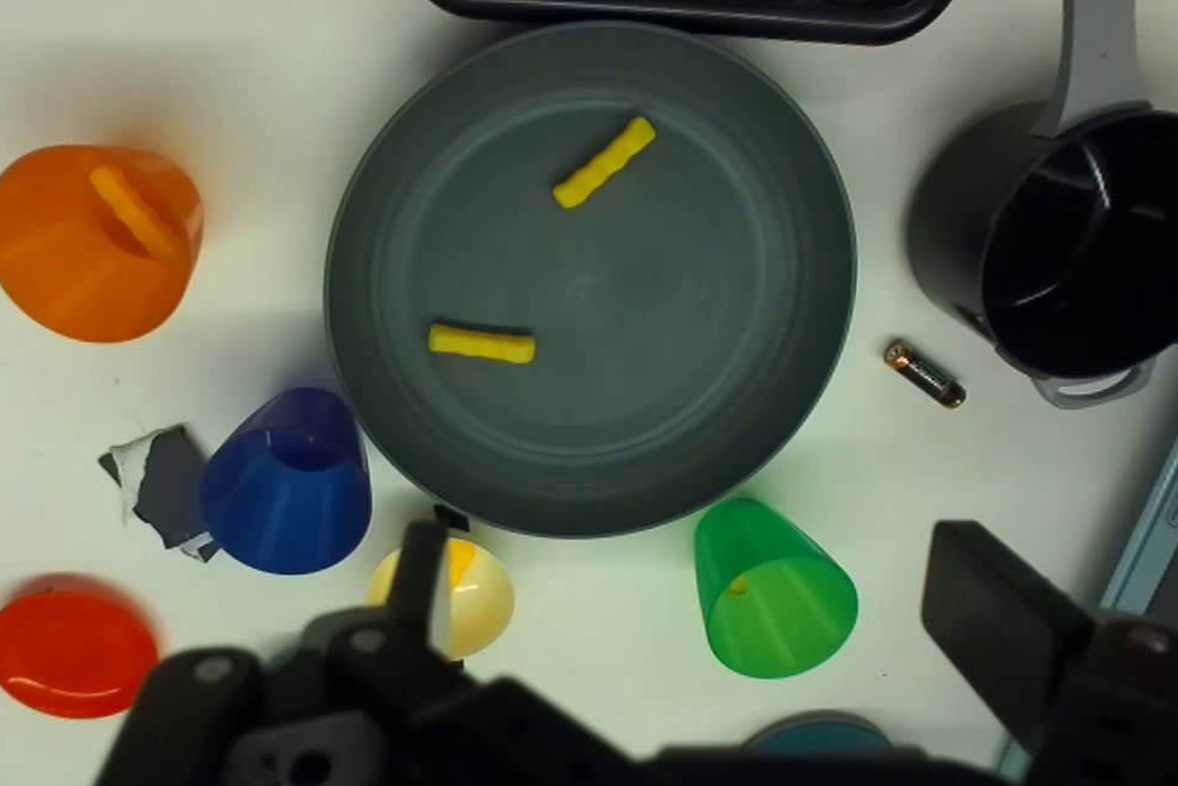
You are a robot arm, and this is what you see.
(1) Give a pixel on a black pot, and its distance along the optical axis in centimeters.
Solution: [955, 228], 39.6 cm
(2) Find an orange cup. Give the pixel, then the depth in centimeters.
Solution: [87, 265], 40.4 cm
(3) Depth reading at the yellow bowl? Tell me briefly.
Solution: Around 50.9 cm.
